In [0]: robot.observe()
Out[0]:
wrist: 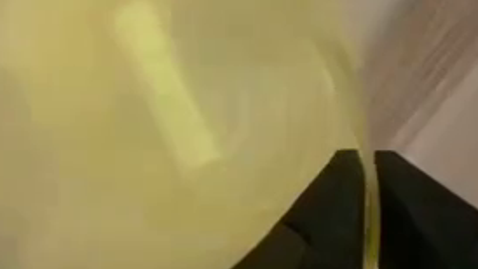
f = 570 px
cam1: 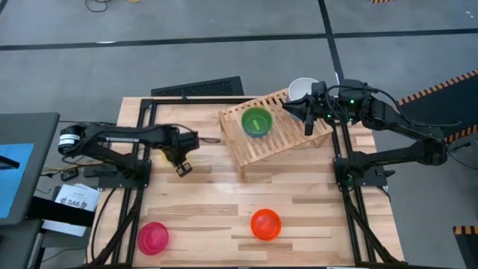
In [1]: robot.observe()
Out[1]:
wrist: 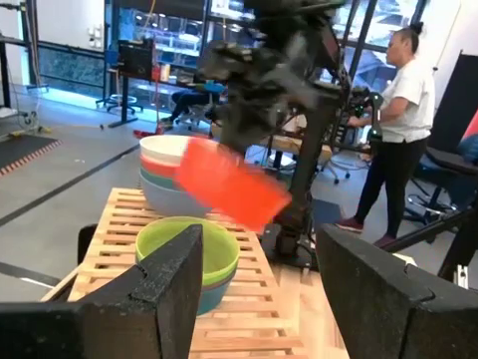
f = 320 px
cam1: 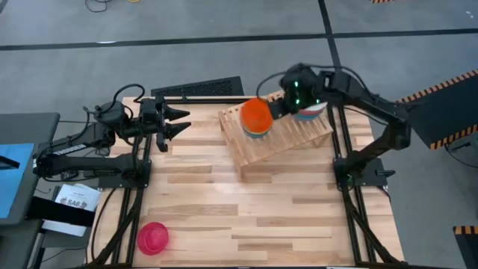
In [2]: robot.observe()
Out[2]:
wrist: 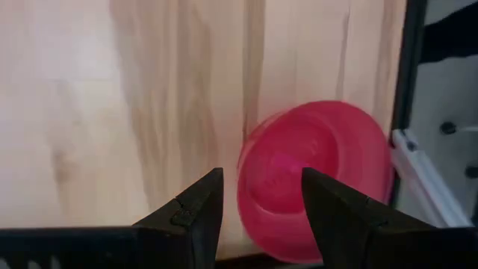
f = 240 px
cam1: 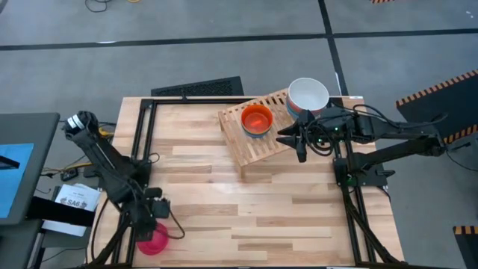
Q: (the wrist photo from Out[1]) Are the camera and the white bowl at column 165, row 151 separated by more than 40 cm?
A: yep
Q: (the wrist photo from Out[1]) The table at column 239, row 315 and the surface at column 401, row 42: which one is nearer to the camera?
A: the table at column 239, row 315
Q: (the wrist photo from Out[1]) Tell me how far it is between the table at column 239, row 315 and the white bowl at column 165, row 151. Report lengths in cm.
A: ~26.6 cm
